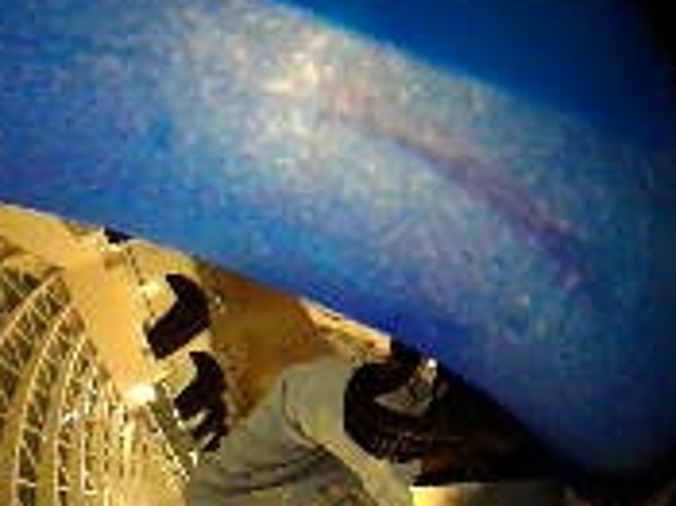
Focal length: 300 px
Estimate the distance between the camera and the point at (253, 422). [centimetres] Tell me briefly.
The depth is 40.9cm.
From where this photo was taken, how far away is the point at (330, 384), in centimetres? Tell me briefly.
37.6cm, roughly.
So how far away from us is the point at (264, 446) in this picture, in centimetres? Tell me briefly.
About 38.9cm.
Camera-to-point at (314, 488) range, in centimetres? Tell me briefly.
39.0cm, roughly.
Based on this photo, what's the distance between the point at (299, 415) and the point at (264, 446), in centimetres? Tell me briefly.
approx 9.2cm
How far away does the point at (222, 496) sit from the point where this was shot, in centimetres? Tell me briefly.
Around 37.8cm.
